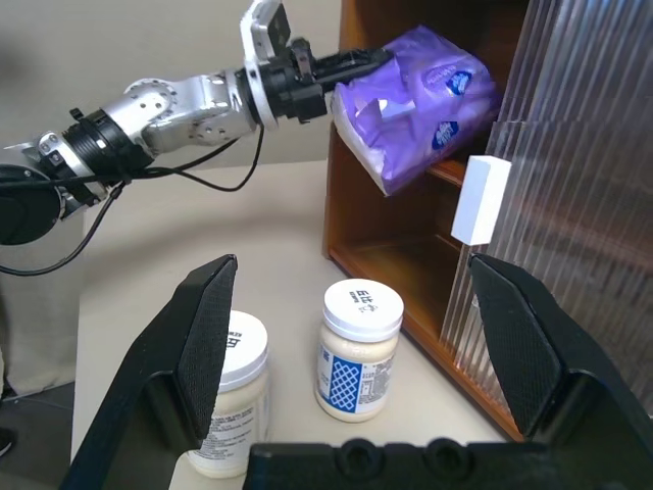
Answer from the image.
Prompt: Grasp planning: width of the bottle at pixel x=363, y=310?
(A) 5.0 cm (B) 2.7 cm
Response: A

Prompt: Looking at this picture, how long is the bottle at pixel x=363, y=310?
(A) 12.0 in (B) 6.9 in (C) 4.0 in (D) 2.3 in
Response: C

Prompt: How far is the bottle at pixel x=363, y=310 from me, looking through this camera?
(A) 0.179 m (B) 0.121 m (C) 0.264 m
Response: C

